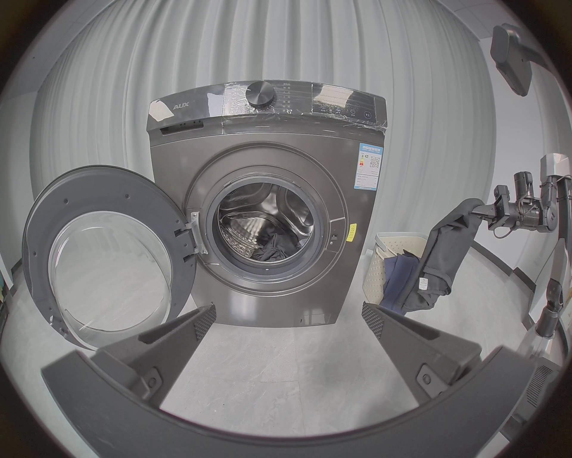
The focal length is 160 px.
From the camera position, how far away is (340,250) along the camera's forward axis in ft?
1.417

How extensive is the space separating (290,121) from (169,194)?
34.5cm

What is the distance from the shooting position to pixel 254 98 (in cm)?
24.7

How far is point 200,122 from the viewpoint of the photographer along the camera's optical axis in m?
0.270

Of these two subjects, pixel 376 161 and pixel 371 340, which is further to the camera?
pixel 371 340

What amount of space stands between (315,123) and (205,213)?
0.339m

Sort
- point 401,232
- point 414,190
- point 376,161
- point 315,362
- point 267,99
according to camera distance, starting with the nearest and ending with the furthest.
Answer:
point 267,99 < point 376,161 < point 315,362 < point 401,232 < point 414,190

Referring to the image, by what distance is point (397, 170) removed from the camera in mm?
853

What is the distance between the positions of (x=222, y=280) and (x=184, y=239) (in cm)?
20.0

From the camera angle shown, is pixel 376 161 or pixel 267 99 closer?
pixel 267 99

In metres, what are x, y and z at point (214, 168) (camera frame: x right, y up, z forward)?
(-0.166, 0.141, 0.330)

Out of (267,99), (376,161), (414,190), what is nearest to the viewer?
(267,99)

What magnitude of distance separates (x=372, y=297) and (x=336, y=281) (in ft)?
1.248

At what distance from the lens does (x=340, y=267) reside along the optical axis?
0.456 metres

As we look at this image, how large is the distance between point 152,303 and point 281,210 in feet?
1.868

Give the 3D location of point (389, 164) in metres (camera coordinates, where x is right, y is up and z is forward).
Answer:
(0.689, 0.428, 0.869)

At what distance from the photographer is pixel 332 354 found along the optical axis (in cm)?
49.2

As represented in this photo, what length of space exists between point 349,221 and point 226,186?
32.3 cm

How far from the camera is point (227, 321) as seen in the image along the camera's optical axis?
576mm

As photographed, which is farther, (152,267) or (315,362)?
(315,362)

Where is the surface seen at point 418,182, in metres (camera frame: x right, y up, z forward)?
(0.963, 0.332, 0.884)

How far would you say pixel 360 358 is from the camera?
1.527 feet

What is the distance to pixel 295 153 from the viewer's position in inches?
12.55
